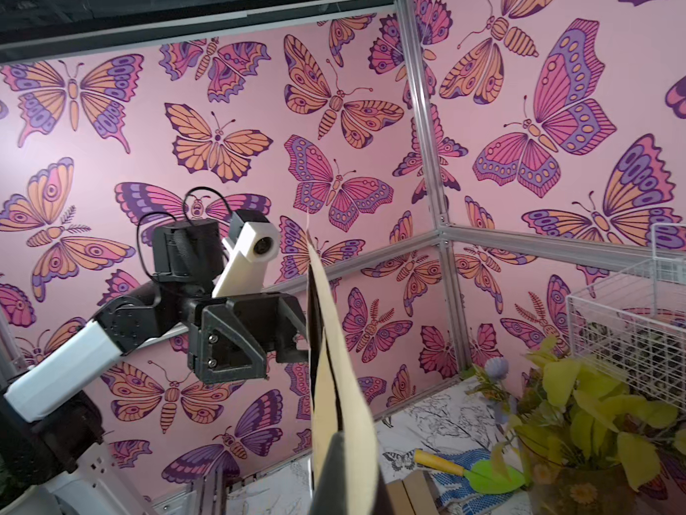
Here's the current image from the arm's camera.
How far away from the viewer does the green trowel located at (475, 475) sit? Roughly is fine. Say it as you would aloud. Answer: six hundred fifty-three millimetres
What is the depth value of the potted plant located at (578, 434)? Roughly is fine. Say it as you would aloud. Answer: four hundred ninety-five millimetres
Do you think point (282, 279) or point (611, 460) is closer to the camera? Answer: point (611, 460)
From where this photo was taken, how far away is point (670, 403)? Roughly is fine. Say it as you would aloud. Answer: three hundred ninety-three millimetres
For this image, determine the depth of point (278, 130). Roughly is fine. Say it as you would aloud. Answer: seven hundred ninety-five millimetres
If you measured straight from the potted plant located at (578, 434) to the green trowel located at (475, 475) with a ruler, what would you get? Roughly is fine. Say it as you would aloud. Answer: two hundred thirty-eight millimetres
